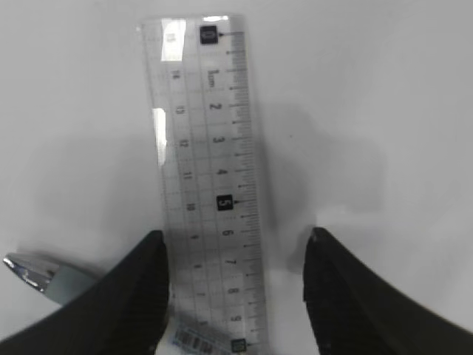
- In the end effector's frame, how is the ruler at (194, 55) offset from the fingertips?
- left 0.5 inches, up 2.3 inches, forward 0.5 inches
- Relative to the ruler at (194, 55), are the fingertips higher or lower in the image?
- lower
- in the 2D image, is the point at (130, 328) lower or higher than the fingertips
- lower
